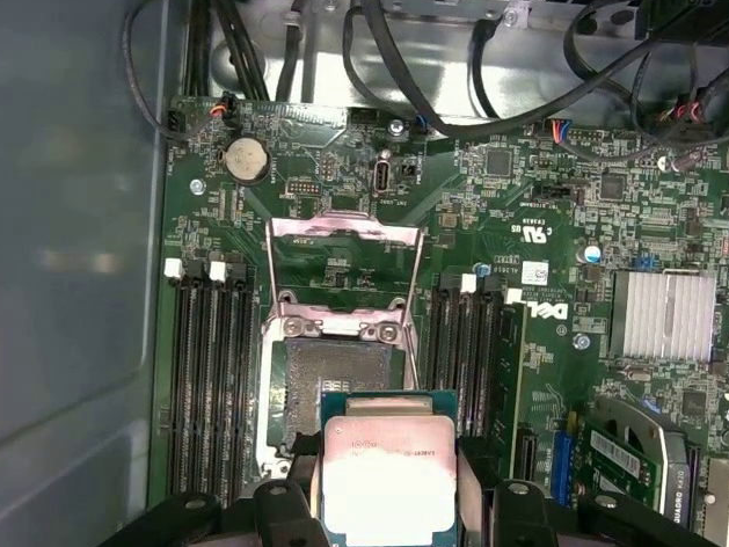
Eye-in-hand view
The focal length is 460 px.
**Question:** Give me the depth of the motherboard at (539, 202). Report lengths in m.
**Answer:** 0.229 meters.

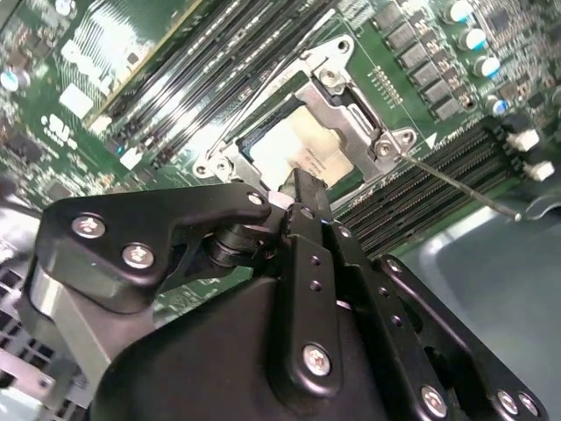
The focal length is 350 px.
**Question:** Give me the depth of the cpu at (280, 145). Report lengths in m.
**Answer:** 0.175 meters.

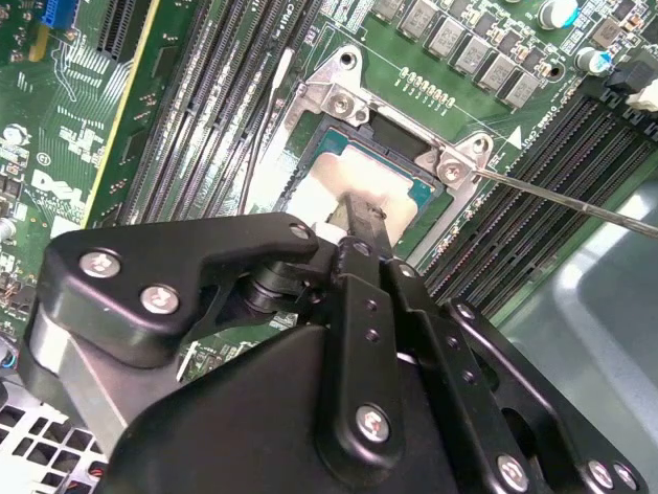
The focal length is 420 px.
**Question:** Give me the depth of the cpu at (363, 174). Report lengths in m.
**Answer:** 0.150 meters.

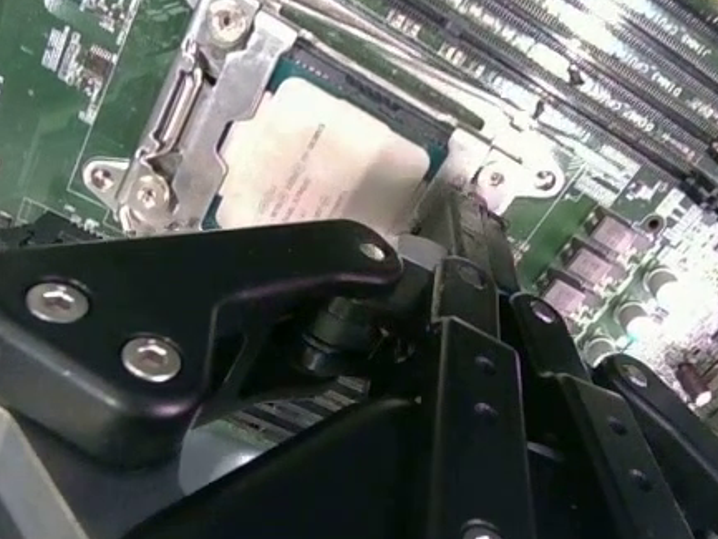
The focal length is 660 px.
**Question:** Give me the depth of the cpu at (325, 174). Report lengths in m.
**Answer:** 0.157 meters.

